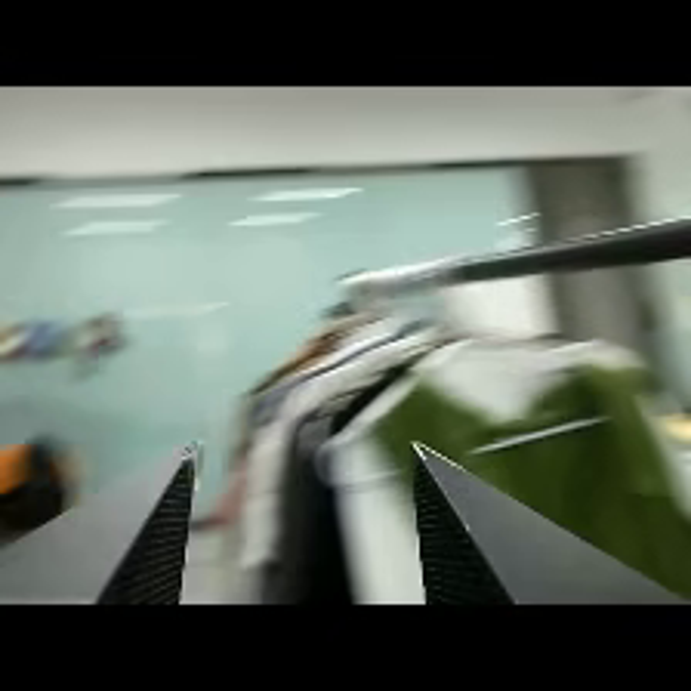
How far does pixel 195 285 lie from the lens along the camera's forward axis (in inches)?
144.61

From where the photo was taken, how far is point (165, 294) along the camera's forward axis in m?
3.620

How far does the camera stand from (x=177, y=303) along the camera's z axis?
11.922 ft

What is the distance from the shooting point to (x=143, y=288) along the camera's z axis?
359.1cm

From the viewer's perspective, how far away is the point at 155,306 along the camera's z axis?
3.601 meters

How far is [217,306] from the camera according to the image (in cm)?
369.4

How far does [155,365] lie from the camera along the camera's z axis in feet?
11.736
